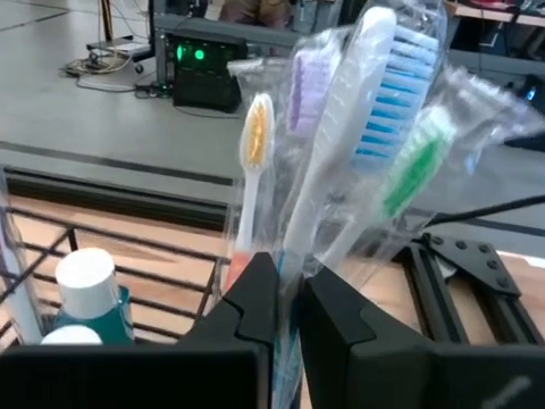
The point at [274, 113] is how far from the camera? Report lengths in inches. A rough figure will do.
about 5 inches
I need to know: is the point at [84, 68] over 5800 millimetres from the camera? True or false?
false
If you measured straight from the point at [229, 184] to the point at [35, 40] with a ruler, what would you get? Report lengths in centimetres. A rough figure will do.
about 303 centimetres
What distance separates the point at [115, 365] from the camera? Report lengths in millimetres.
about 33 millimetres
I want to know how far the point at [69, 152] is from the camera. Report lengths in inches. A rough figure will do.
about 79 inches
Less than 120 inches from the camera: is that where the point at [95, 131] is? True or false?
true
